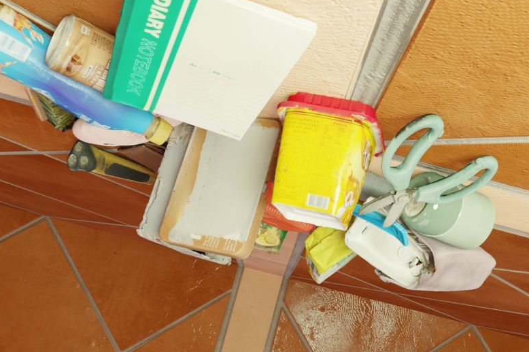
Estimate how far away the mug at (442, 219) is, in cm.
84.4
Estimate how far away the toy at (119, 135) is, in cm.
82.1
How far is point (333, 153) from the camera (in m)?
0.630
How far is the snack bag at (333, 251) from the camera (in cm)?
107.7
